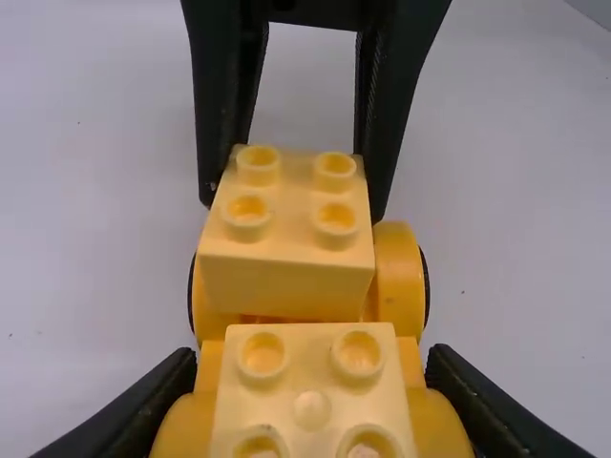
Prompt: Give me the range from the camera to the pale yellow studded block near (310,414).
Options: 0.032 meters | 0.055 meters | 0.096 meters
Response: 0.055 meters

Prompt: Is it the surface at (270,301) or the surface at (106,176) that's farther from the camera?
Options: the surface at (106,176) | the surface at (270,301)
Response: the surface at (106,176)

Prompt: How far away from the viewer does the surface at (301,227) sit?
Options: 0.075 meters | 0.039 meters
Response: 0.075 meters

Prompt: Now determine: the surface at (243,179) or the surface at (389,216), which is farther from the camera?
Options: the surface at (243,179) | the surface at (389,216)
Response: the surface at (389,216)

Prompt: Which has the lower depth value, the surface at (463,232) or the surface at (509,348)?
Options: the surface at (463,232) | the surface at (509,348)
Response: the surface at (509,348)

